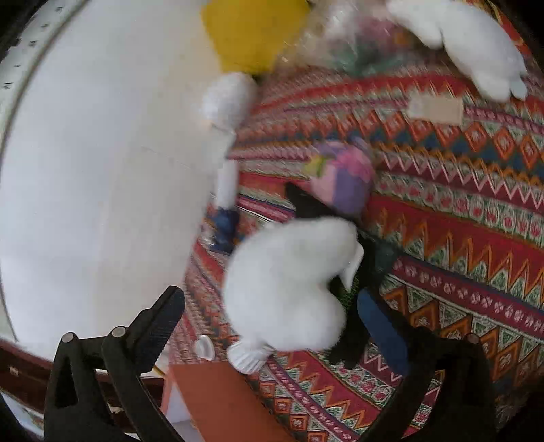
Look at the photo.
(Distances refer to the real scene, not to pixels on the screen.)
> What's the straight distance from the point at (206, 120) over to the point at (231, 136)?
9.8 cm
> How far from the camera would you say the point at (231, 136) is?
60.0 cm or so.
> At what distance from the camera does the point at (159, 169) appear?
It's about 50.9 cm away.
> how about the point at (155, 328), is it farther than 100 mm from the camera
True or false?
false
